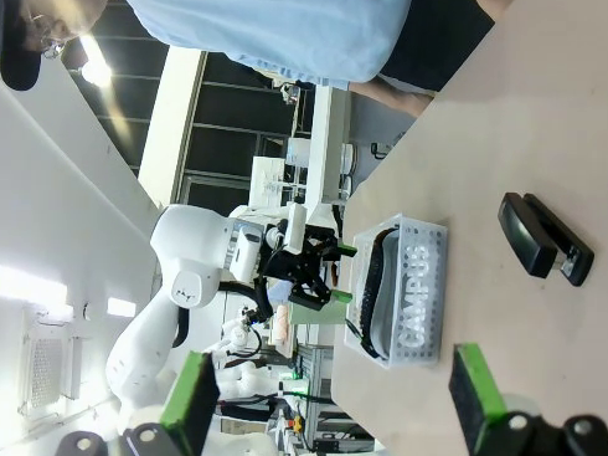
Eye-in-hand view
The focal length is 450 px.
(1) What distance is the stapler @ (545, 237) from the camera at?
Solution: around 0.32 m
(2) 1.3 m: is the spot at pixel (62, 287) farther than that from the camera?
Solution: yes
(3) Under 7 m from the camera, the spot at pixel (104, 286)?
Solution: yes
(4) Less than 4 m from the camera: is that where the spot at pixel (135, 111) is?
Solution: no
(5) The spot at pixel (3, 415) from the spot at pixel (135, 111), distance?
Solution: around 4.77 m
